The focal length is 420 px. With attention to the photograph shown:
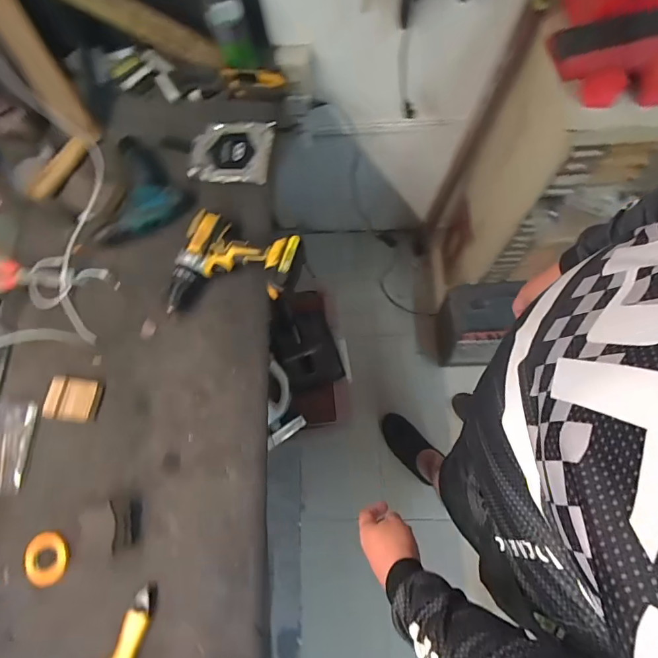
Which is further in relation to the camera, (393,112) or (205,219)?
(393,112)

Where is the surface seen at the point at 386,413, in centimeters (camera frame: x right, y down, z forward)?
(20.0, 29.5, 148.3)

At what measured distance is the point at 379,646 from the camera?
127.1cm

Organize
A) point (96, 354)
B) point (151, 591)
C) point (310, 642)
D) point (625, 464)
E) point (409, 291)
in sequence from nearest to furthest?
point (625, 464) < point (151, 591) < point (96, 354) < point (310, 642) < point (409, 291)

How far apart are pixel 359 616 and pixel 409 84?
1.481 meters

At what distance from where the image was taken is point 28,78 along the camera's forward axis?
2.270 ft

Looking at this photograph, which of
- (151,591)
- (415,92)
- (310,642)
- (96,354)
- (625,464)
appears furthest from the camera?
(310,642)

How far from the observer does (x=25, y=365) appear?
0.725 m

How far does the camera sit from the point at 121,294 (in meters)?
0.766

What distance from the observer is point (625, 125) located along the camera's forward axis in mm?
697

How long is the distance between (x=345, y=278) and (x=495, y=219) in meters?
0.598

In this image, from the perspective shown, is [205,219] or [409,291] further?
[409,291]

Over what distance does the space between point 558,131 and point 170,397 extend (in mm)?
921

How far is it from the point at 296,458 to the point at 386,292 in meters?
0.654

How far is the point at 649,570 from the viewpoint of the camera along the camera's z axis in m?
0.155

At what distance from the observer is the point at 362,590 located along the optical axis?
1.324 metres

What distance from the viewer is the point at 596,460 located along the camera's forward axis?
19.6 cm

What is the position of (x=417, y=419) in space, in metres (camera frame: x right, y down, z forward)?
(0.307, 0.314, 1.464)

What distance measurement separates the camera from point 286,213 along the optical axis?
1.470 metres

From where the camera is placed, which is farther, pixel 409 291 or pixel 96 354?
pixel 409 291

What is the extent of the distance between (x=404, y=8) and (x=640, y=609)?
0.965m

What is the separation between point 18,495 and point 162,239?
48.2cm

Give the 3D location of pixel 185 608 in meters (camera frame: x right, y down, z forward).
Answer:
(-0.207, 0.402, 0.610)
